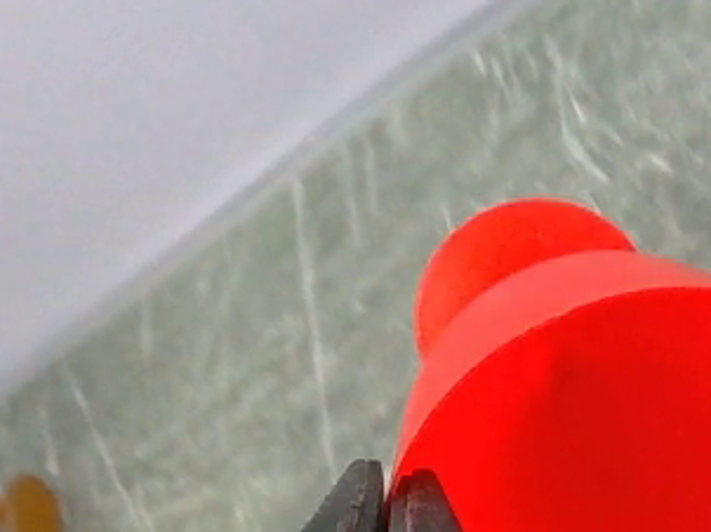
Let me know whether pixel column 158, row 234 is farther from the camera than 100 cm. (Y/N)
N
